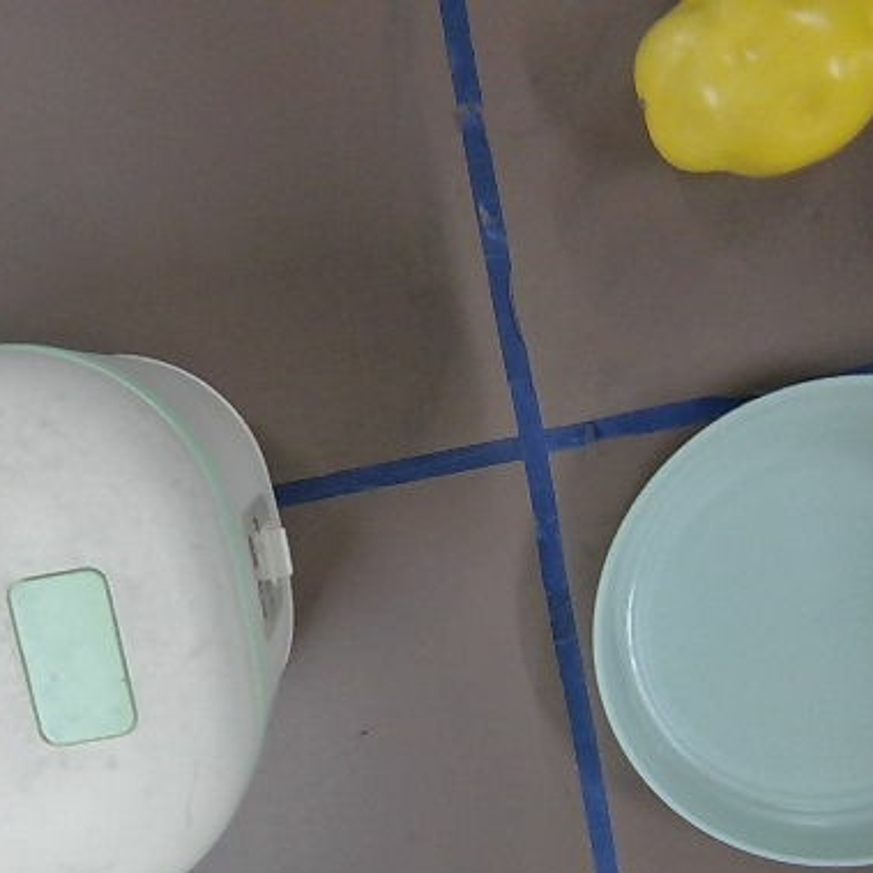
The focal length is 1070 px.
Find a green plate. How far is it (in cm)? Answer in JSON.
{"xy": [834, 632], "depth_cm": 44.5}
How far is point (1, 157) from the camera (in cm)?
44.0
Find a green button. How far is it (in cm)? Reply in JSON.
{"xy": [67, 632], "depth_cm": 27.6}
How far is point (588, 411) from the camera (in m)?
0.443
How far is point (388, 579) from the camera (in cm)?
46.1
